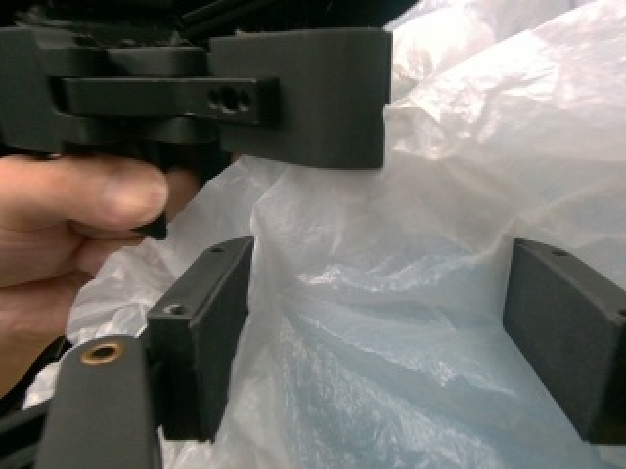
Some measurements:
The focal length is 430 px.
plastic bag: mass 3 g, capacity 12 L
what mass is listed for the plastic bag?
3 g
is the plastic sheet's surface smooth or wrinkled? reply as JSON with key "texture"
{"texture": "wrinkled"}
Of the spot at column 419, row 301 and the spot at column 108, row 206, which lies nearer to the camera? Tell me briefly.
The spot at column 419, row 301 is nearer the lens.
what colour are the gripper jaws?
The gripper jaws are black.
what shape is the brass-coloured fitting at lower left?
It's a round ring.
